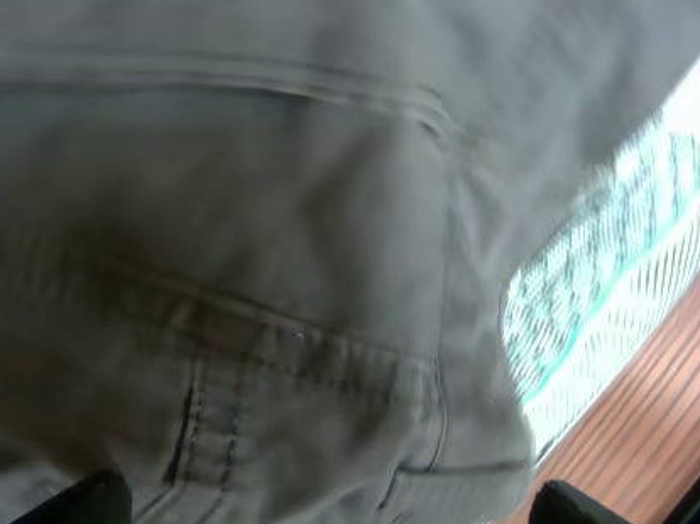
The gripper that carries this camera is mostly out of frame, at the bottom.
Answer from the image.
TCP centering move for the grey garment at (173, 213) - 3.0cm left, then 4.2cm up
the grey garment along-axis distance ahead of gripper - 3.1cm
